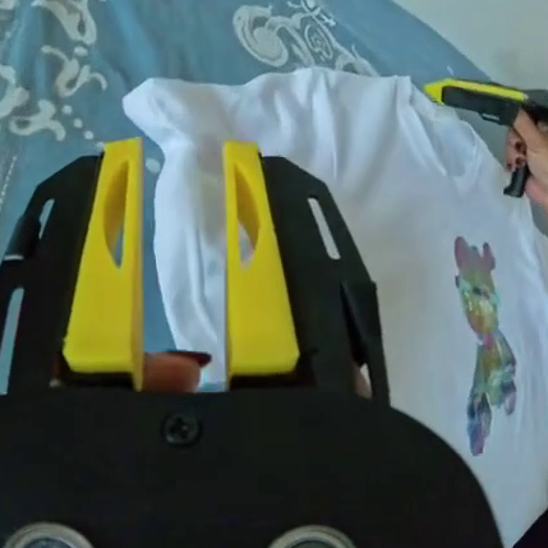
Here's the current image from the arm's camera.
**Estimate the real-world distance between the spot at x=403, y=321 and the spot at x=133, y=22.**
51.8cm.

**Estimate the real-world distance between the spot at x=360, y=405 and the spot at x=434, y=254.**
55.3cm.

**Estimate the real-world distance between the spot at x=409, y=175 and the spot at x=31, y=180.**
54.3cm.

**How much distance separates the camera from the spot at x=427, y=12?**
89.0cm.

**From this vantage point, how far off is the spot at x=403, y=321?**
48.1cm.

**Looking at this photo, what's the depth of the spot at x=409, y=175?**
57.1cm.

